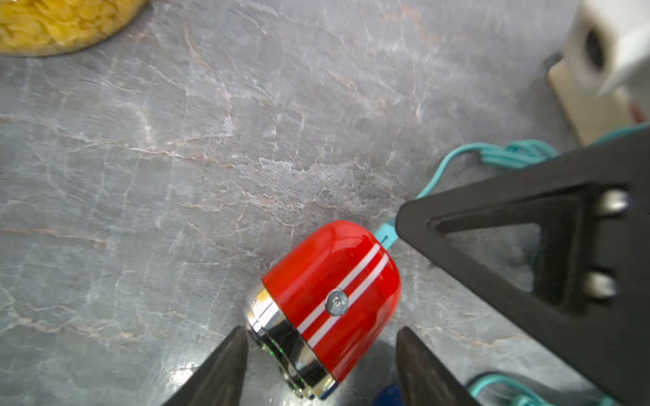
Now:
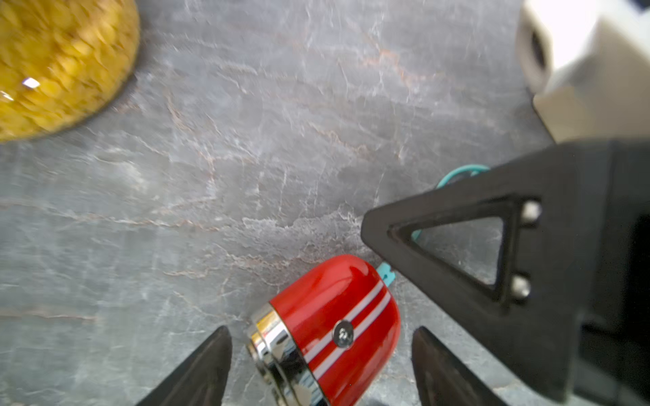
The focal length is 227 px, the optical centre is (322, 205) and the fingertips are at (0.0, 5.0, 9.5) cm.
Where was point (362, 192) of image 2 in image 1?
[378, 144]
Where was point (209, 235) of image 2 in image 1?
[224, 172]
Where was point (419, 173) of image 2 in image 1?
[435, 131]
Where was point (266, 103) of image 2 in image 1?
[286, 46]
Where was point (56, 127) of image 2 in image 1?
[69, 42]
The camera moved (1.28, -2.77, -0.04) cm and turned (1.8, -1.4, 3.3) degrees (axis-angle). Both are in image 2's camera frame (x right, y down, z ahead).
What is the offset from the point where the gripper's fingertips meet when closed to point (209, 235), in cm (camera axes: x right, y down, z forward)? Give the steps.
Same point in image 1: (224, 172)
Lens distortion: small
Corrected for the turn = (224, 172) rotated by (-1.8, 1.4, -3.3) degrees = (229, 185)
Shift in y = 185 - 235 = -50 px
Pixels from centre = 185 - 205 = -20 px
Depth = (focal length * move down - pixels from centre * move ahead) / shift = (227 * (-2.77) - (-20) * (-0.04)) / (-50) = (-628.79 - 0.8) / (-50) = -629.59 / (-50) = 12.6 cm
Right of the camera = (x - centre x) * depth / focal length = (209 - 322) * 12.6 / 227 = -6.3 cm
Down from the camera = (y - centre y) * depth / focal length = (235 - 205) * 12.6 / 227 = 1.7 cm
From the fingertips = (right, down, depth) - fingertips = (-6.3, 1.7, 12.6) - (0.0, 5.0, 9.5) = (-6.3, -3.3, 3.1) cm
Between the fingers? no
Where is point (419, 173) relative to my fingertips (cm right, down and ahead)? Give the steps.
Same point in image 1: (435, 131)
Lens distortion: small, but non-square pixels can throw off triangulation
Depth ~ 16.4 cm
Right of the camera = (x - centre x) * depth / focal length = (419 - 322) * 16.4 / 227 = 7.0 cm
Down from the camera = (y - centre y) * depth / focal length = (173 - 205) * 16.4 / 227 = -2.3 cm
From the fingertips = (right, down, depth) - fingertips = (7.0, -2.3, 16.4) - (0.0, 5.0, 9.5) = (7.0, -7.3, 6.9) cm
Between the fingers? no
